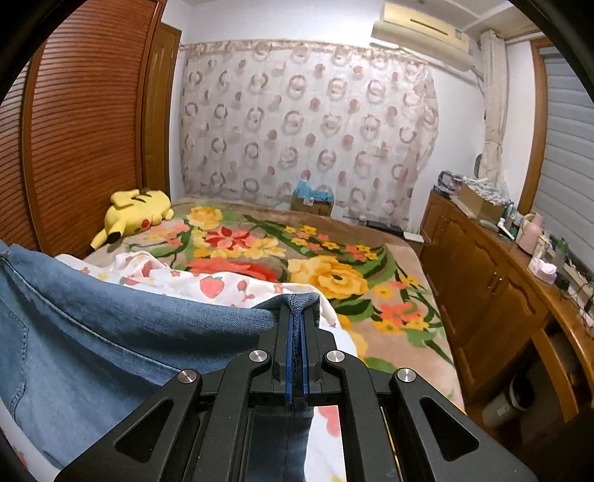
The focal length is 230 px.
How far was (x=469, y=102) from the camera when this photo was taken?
1304 mm

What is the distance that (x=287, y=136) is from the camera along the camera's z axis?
5.870 ft

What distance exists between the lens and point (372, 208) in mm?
1911

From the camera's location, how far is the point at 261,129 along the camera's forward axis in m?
1.782

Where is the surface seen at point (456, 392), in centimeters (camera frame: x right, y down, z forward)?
(40.8, 34.4, 42.4)

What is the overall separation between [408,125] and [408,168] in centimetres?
35.9

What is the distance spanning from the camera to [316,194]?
188.0 centimetres

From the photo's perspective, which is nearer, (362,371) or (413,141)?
(362,371)

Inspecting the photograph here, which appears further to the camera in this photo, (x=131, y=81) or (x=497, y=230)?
(x=497, y=230)

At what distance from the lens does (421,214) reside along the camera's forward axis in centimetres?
186.6

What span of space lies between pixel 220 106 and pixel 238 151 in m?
0.457

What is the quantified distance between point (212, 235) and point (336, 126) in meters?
1.354

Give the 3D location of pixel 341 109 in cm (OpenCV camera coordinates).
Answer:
(37.5, -114.8, 162.5)

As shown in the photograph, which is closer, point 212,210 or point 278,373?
point 278,373

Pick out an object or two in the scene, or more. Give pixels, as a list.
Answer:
- floral blanket (333,274)

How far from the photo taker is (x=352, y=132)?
1.694 metres

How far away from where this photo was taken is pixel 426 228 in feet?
5.912

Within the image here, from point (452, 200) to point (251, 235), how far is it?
4.735 ft
